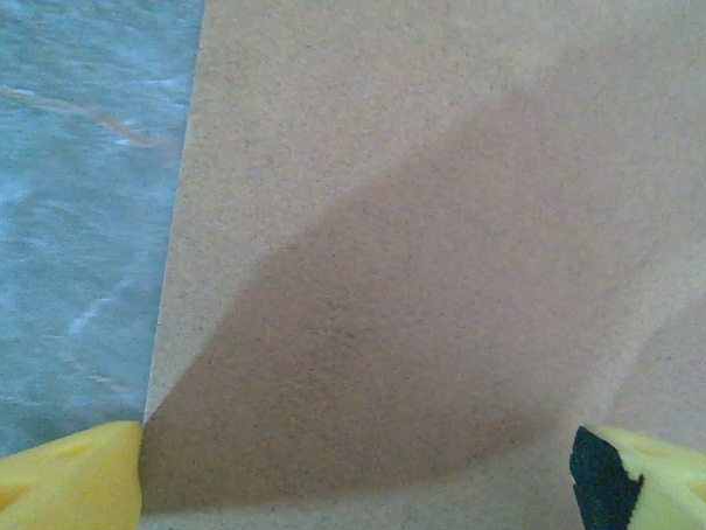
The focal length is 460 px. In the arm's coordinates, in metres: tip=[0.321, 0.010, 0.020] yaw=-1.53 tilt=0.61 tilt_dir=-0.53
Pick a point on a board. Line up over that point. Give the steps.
Board: at (407, 234)
Where the gripper would land: (357, 438)
Error right in the picture ≈ 0.013 m
Error up in the picture ≈ 0.047 m
Picture right, in the arm's axes = (cos(yaw), sin(yaw)) = (cos(-1.53), sin(-1.53)) = (0.041, -0.999)
Picture up, in the arm's axes = (-sin(yaw), cos(yaw)) = (0.999, 0.041)
Move = error right · picture right + error up · picture up = 0.013 · (0.041, -0.999) + 0.047 · (0.999, 0.041) = (0.047, -0.011) m
Target = tip + move = (0.321, 0.010) + (0.047, -0.011) = (0.368, -0.001) m
Length of the move = √(0.047² + (-0.011)²) = 0.048 m
Lined up before moving (within 0.02 m)? 0.048 ≥ 0.02, so no
